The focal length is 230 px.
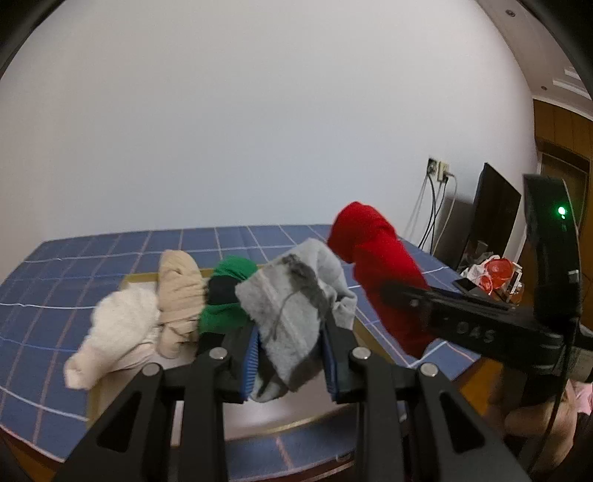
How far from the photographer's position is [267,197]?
0.598 meters

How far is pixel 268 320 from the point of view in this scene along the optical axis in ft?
0.306

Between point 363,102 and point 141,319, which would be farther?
point 363,102

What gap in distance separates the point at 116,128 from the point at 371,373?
0.632 metres

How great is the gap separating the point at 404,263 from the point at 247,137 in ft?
1.642

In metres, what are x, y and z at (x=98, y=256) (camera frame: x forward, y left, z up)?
(0.368, 0.420, -0.009)

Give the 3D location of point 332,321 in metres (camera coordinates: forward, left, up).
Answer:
(0.095, -0.018, -0.030)

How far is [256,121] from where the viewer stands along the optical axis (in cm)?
49.2

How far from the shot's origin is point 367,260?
0.483 ft

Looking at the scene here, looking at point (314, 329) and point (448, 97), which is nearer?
point (314, 329)

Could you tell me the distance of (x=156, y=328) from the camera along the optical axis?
209 mm

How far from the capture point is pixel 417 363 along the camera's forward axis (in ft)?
0.763

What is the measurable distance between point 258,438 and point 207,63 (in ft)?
2.184

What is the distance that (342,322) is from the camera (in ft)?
0.348

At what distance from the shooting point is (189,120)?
0.434 metres

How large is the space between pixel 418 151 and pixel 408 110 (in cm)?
16.0

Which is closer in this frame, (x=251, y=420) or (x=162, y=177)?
(x=251, y=420)

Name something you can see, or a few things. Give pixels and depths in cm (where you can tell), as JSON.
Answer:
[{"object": "dark screen", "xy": [497, 219]}, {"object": "drawer box", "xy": [128, 279], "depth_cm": 28.5}]
